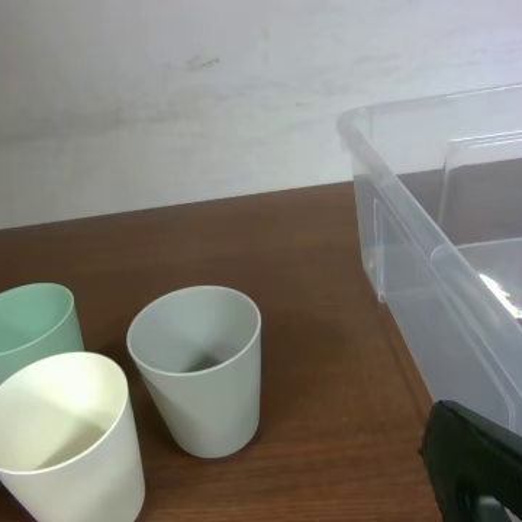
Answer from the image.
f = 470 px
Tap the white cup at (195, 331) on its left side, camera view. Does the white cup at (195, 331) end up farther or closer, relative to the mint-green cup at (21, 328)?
Farther.

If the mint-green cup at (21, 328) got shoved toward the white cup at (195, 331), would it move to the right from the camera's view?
Yes.

